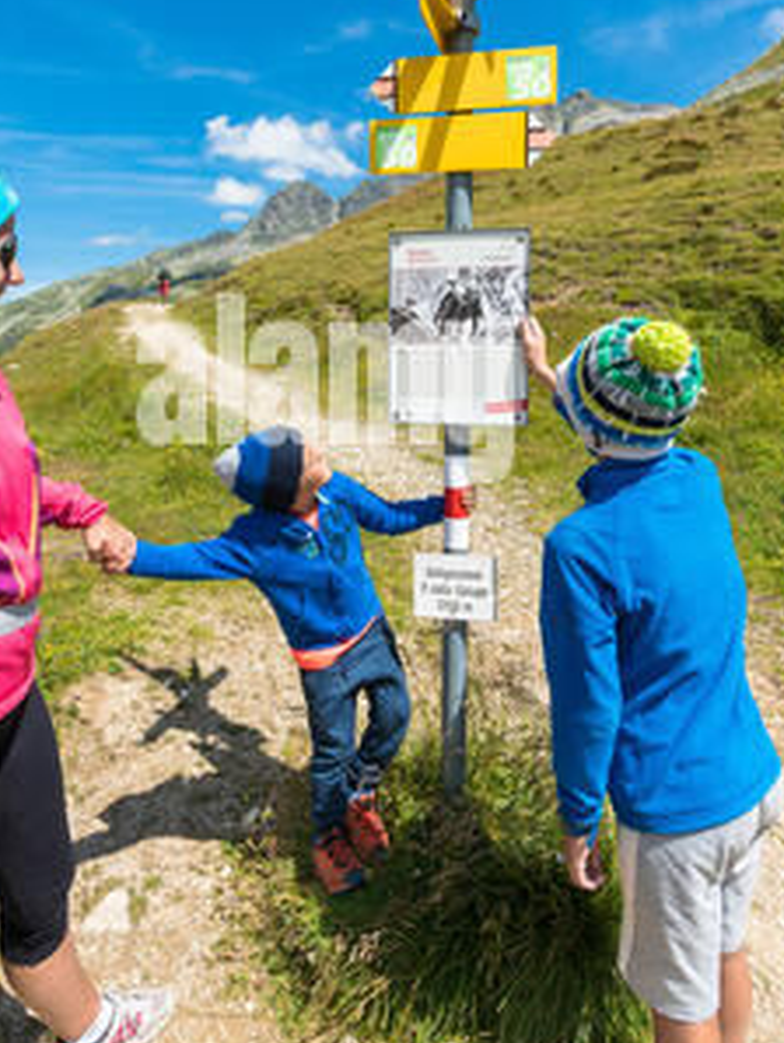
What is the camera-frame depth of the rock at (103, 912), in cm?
324.3
